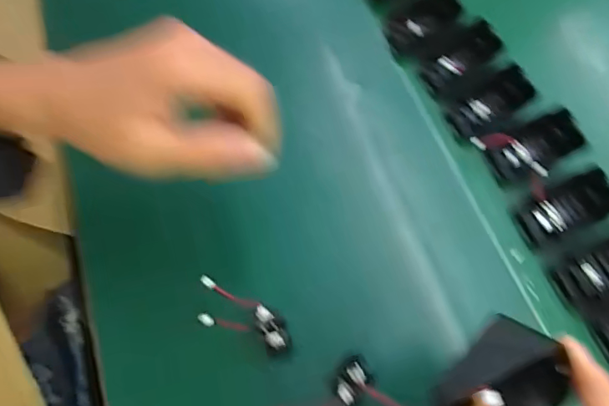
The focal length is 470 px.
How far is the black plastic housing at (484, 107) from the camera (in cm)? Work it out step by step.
Edge pixels: (453, 132), (528, 79)
True size: about 8.0 cm
Apparent size = sqrt((528 - 453)^2 + (132 - 79)^2) = 92 px
Distance from the camera = focal length * true size / apparent size = 470 * 8.0 / 92 = 40.9 cm
